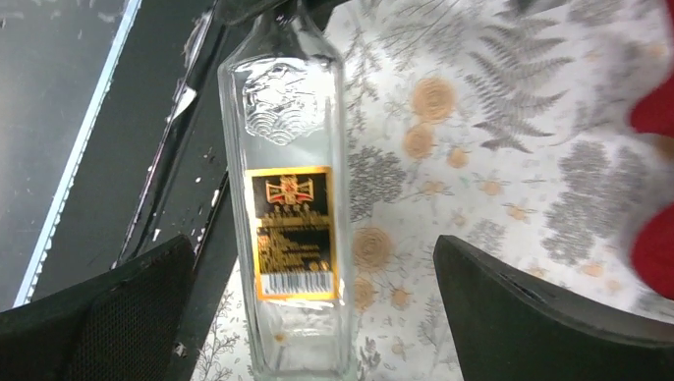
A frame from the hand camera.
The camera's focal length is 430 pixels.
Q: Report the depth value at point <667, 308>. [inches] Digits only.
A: 15.5
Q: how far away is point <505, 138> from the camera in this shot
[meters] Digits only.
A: 0.402
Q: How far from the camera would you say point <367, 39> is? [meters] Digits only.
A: 0.383
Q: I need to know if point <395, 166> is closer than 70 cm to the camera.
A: Yes
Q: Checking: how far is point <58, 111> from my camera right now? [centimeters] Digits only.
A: 34.8
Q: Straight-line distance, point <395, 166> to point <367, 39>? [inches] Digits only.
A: 4.6
